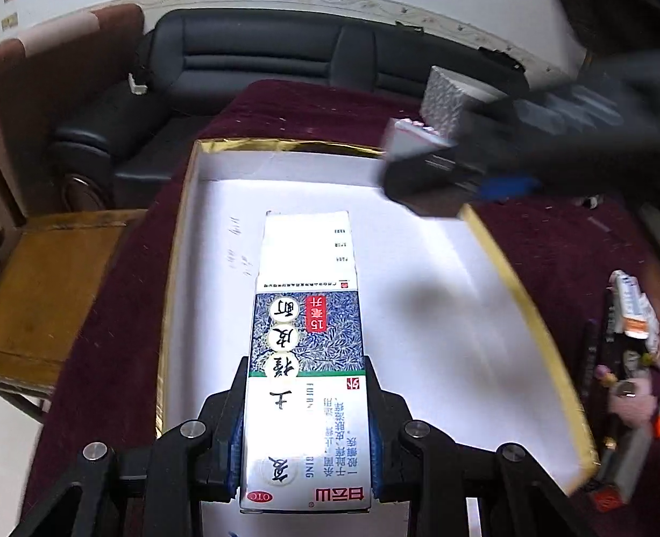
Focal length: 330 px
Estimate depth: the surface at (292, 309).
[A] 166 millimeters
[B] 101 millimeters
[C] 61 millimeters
B
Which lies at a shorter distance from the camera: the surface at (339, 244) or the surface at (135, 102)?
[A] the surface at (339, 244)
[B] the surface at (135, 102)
A
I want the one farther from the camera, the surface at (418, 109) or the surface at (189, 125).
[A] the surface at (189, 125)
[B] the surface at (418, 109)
A
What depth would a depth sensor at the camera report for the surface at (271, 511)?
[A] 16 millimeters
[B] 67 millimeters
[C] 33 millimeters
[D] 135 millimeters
B
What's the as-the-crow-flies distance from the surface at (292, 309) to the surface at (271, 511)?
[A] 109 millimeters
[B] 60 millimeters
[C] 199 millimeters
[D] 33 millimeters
B
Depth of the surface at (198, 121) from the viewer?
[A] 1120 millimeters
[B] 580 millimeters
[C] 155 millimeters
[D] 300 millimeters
A
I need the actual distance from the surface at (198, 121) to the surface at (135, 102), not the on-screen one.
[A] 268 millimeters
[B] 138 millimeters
A
